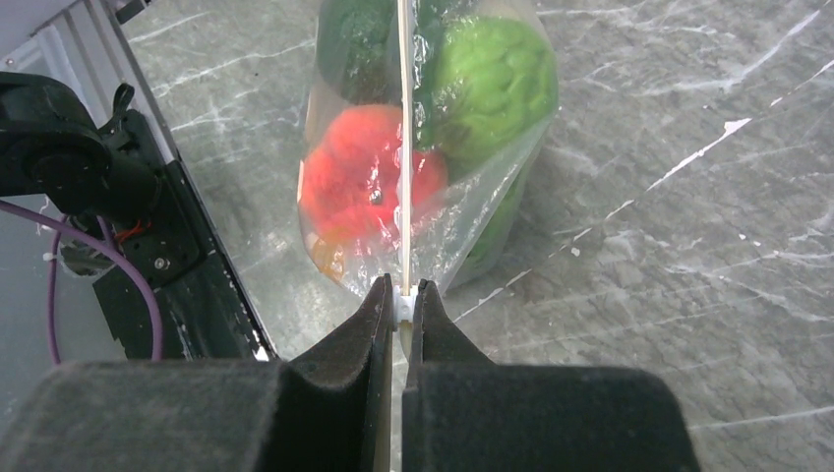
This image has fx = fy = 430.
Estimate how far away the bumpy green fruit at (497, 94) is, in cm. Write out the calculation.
Real span: about 5.6 cm
Opposite edges: (433, 90), (557, 99)
Span in the image = sqrt((557 - 433)^2 + (99 - 90)^2) = 124 px
Depth = focal length * real span / span in the image = 430 * 5.6 / 124 = 19.4 cm
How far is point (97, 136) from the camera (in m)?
0.33
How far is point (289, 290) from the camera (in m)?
0.38
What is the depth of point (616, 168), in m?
0.35
